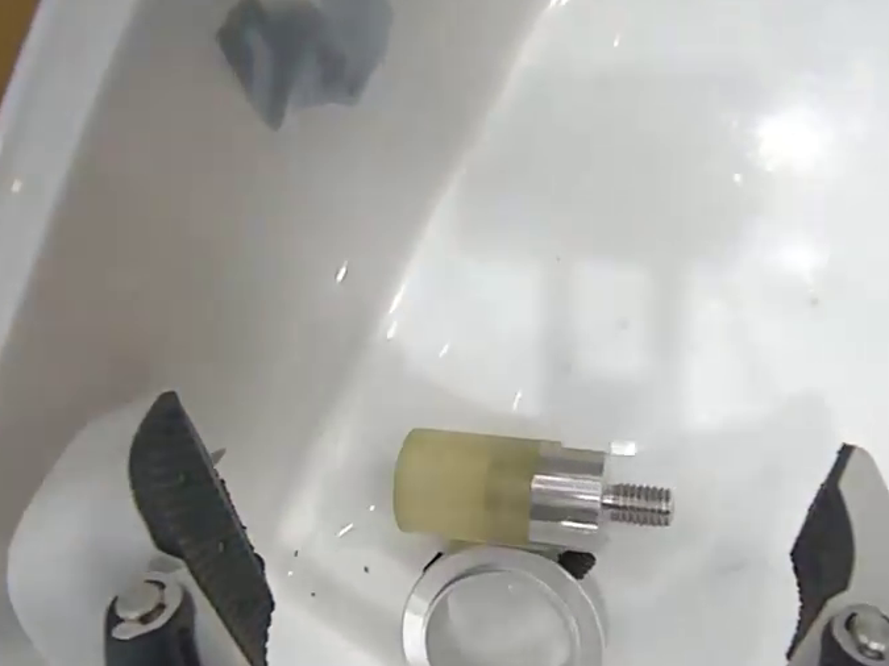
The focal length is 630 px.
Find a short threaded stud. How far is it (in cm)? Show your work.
Position in the image: (518, 492)
Endpoints: (392, 478), (672, 513)
Apparent size = √((672 − 392)² + (513 − 478)²) = 282 px
Actual size ≈ 7.0 cm
Depth = focal length × actual size ÷ apparent size = 630 × 7.0 ÷ 282 = 15.6 cm
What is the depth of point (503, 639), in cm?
17.0
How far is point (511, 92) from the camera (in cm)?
14.6
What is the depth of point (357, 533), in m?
0.173
